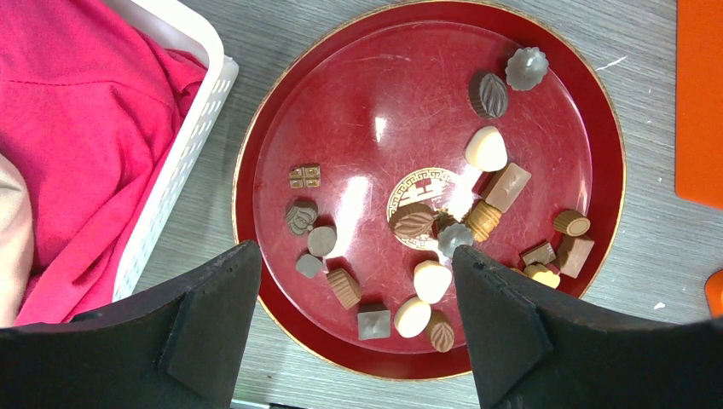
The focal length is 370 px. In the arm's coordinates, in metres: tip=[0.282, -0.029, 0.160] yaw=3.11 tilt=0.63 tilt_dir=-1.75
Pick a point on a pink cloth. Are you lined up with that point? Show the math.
Pink cloth: at (99, 89)
Going straight down, the gripper lands at: (337, 184)
Gap right in the image ≈ -0.129 m
Gap up in the image ≈ 0.066 m
Image right, in the arm's axes = (cos(yaw), sin(yaw)) = (cos(3.11), sin(3.11)) = (-1.000, 0.032)
Image up, in the arm's axes = (-sin(yaw), cos(yaw)) = (-0.032, -1.000)
Move = gap right · image right + gap up · image up = -0.129 · (-1.000, 0.032) + 0.066 · (-0.032, -1.000) = (0.127, -0.070) m
Target = tip + move = (0.282, -0.029) + (0.127, -0.070) = (0.409, -0.099) m
Distance to move = √(0.127² + (-0.070)²) = 0.145 m
Lined up (within 0.02 m)? 0.145 ≥ 0.02, so no
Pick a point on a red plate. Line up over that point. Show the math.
Red plate: at (367, 114)
Going straight down, the gripper lands at: (337, 184)
Gap right in the image ≈ 0.023 m
Gap up in the image ≈ 0.054 m
Image right, in the arm's axes = (cos(yaw), sin(yaw)) = (cos(3.11), sin(3.11)) = (-1.000, 0.032)
Image up, in the arm's axes = (-sin(yaw), cos(yaw)) = (-0.032, -1.000)
Move = gap right · image right + gap up · image up = 0.023 · (-1.000, 0.032) + 0.054 · (-0.032, -1.000) = (-0.025, -0.053) m
Target = tip + move = (0.282, -0.029) + (-0.025, -0.053) = (0.257, -0.082) m
Distance to move = √((-0.025)² + (-0.053)²) = 0.059 m
Lined up already (within 0.02 m)? 0.059 ≥ 0.02, so no
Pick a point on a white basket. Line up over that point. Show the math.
White basket: at (184, 21)
Going straight down, the gripper lands at: (337, 184)
Gap right in the image ≈ -0.076 m
Gap up in the image ≈ 0.098 m
Image right, in the arm's axes = (cos(yaw), sin(yaw)) = (cos(3.11), sin(3.11)) = (-1.000, 0.032)
Image up, in the arm's axes = (-sin(yaw), cos(yaw)) = (-0.032, -1.000)
Move = gap right · image right + gap up · image up = -0.076 · (-1.000, 0.032) + 0.098 · (-0.032, -1.000) = (0.073, -0.100) m
Target = tip + move = (0.282, -0.029) + (0.073, -0.100) = (0.355, -0.129) m
Distance to move = √(0.073² + (-0.100)²) = 0.124 m
Lined up already (within 0.02 m)? 0.124 ≥ 0.02, so no
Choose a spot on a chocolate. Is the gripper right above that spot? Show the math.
Chocolate: at (511, 179)
Going straight down, the gripper lands at: (337, 184)
Gap right in the image ≈ 0.133 m
Gap up in the image ≈ 0.006 m
Image right, in the arm's axes = (cos(yaw), sin(yaw)) = (cos(3.11), sin(3.11)) = (-1.000, 0.032)
Image up, in the arm's axes = (-sin(yaw), cos(yaw)) = (-0.032, -1.000)
Move = gap right · image right + gap up · image up = 0.133 · (-1.000, 0.032) + 0.006 · (-0.032, -1.000) = (-0.133, -0.002) m
Target = tip + move = (0.282, -0.029) + (-0.133, -0.002) = (0.149, -0.031) m
Distance to move = √((-0.133)² + (-0.002)²) = 0.133 m
Lined up (within 0.02 m)? 0.133 ≥ 0.02, so no
